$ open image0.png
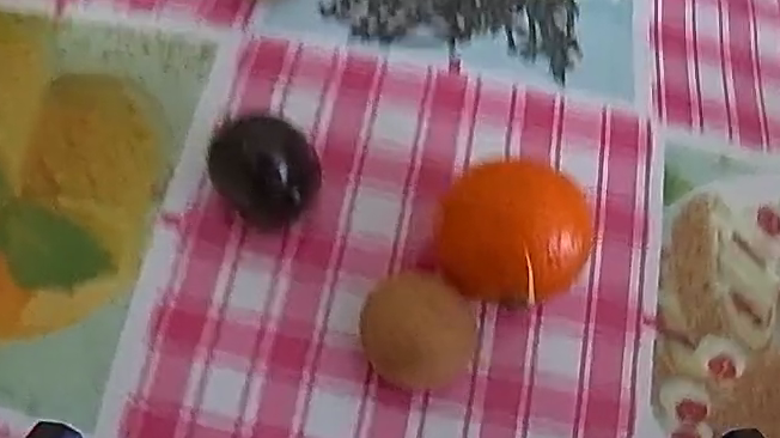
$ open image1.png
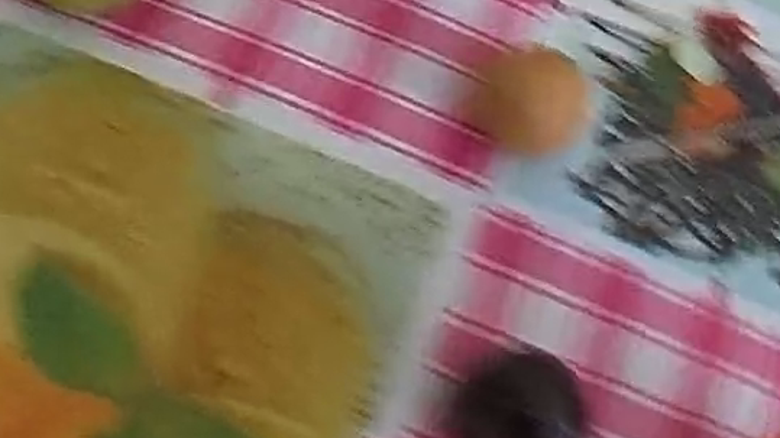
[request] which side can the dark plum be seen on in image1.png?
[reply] Right.
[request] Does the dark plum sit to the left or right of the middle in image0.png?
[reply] Left.
